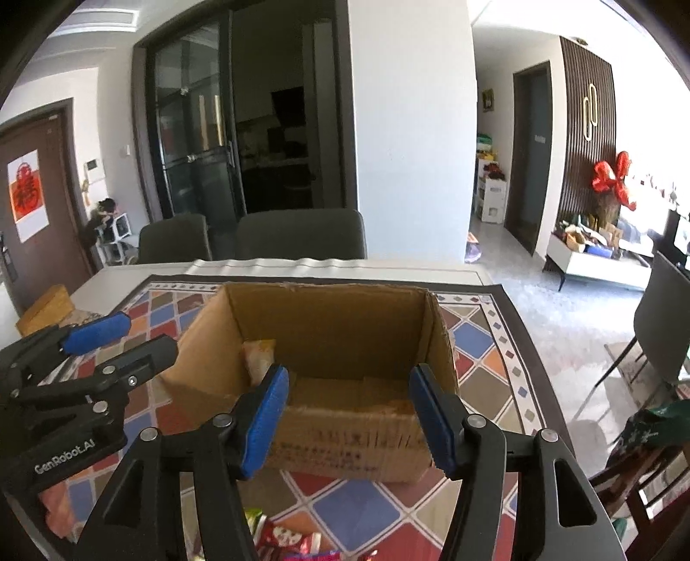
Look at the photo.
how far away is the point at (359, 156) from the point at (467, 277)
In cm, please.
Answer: Around 90.5 centimeters.
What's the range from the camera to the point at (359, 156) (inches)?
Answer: Around 46.0 inches.
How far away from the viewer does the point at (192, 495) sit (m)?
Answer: Around 0.201 meters.
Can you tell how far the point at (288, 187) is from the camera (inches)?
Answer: Around 124.7 inches.
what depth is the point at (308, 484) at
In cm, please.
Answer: Around 23.0 centimeters.
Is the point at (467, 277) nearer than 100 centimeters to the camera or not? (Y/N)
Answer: Y.
